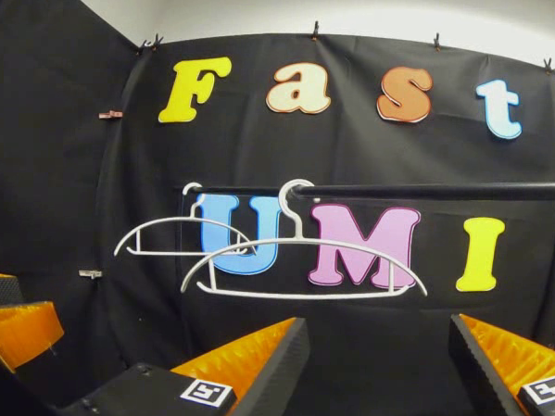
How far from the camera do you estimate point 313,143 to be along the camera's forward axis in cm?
95.3

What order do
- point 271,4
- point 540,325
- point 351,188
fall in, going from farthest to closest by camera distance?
1. point 271,4
2. point 540,325
3. point 351,188

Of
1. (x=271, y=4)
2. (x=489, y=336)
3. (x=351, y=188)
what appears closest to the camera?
(x=489, y=336)

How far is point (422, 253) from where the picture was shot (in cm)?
83.3

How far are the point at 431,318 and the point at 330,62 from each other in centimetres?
108.9

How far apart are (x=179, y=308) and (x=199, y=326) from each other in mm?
109

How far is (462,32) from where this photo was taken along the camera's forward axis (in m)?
0.948

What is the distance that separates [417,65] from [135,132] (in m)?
1.162

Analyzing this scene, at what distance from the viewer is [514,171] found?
2.623 feet

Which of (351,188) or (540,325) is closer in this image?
(351,188)

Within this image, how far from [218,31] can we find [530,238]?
1.617 m

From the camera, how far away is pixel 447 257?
0.816 metres

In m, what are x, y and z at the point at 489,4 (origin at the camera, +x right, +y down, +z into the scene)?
(1.119, -1.400, 1.013)

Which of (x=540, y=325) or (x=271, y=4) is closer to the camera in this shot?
(x=540, y=325)

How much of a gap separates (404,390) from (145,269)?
108.2cm

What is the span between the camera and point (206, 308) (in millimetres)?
1046

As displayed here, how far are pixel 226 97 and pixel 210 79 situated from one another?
13.3 cm

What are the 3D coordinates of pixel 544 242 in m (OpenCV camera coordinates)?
(0.930, 0.169, 0.740)

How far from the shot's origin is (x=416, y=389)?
81.1 cm

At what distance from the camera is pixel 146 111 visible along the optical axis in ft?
3.582

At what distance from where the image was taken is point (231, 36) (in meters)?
1.071

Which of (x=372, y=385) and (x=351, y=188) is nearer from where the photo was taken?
(x=351, y=188)

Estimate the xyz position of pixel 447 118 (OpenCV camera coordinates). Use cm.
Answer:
(58.3, -36.4, 87.3)
